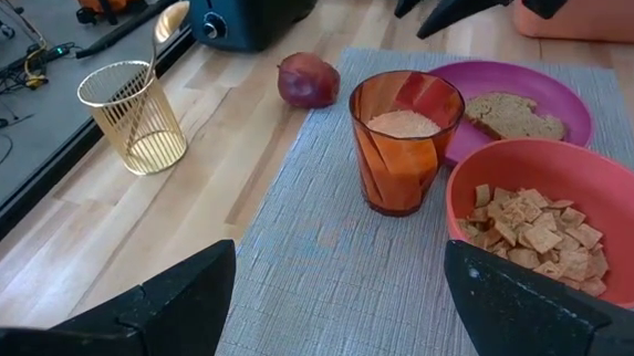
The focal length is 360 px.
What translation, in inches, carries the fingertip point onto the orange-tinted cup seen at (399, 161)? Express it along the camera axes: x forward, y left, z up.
(6.7, -2.4, 1.7)

